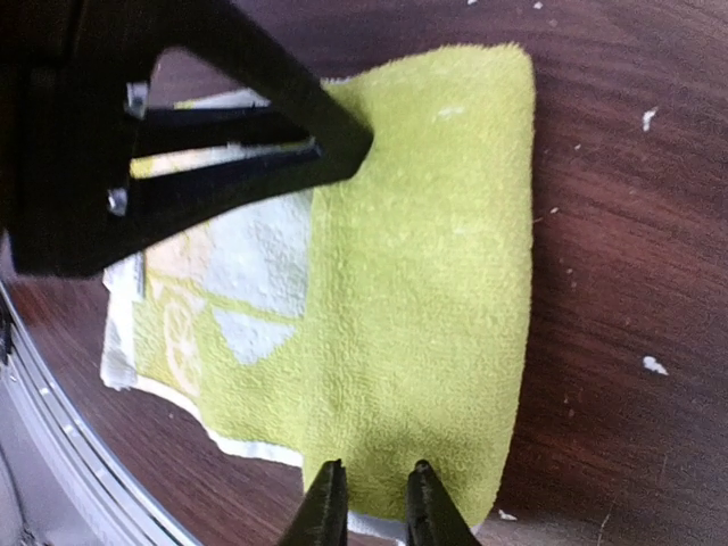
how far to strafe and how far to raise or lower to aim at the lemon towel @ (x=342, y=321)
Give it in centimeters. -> left: 0.9 / up: 3.4
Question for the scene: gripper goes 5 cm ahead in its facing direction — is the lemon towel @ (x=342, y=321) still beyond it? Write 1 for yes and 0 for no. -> 0
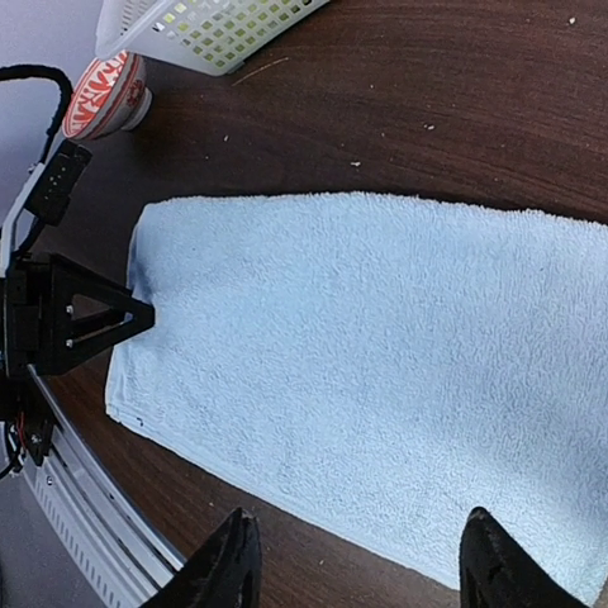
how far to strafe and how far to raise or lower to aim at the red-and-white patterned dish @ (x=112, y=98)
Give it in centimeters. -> left: 21.4 / up: 12.7
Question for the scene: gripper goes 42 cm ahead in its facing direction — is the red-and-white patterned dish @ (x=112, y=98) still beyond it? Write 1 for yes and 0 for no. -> 0
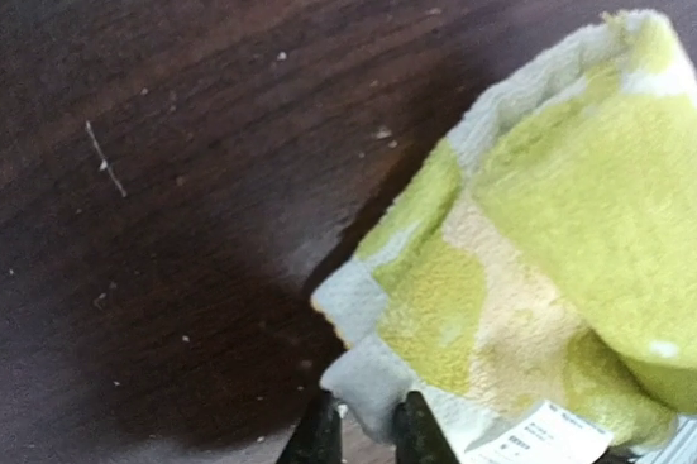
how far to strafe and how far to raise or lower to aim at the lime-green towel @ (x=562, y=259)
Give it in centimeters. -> right: 4.1 / up: 3.9
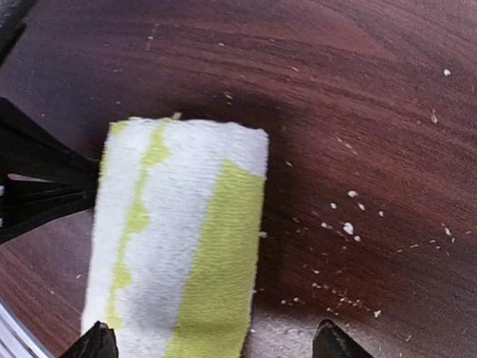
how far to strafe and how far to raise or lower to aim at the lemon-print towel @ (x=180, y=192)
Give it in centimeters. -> left: 1.1 / up: 4.0
